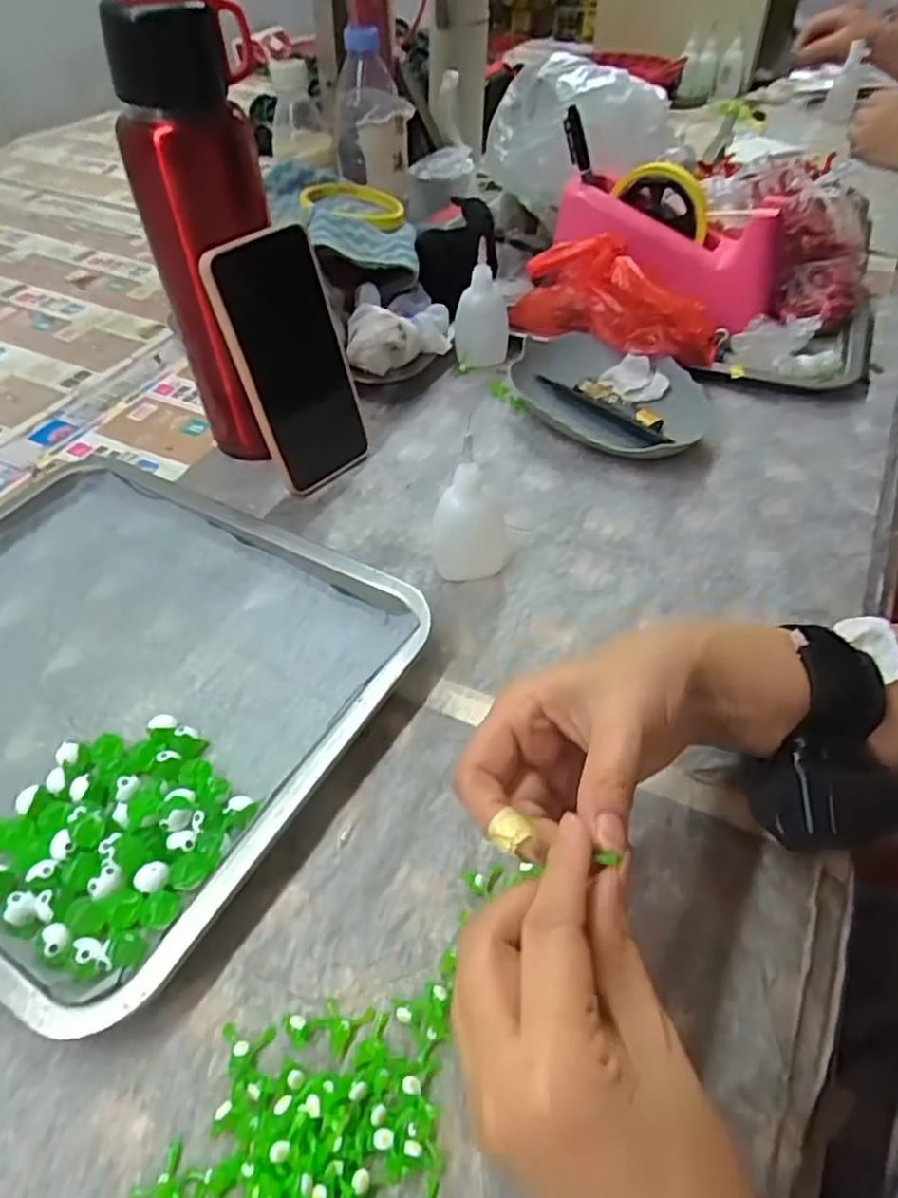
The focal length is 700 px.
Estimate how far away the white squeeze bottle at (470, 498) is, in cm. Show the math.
Endpoints: (468, 428), (484, 578)
Actual span ≈ 9.2 cm
Apparent span = √((484 − 468)² + (578 − 428)²) = 151 px
Depth = focal length × actual span / apparent span = 700 × 9.2 / 151 = 42.6 cm
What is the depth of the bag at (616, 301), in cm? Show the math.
Endpoints: (508, 308), (717, 350)
Actual span ≈ 17.8 cm
Apparent span = √((717 − 508)² + (350 − 308)²) = 213 px
Depth = focal length × actual span / apparent span = 700 × 17.8 / 213 = 58.5 cm
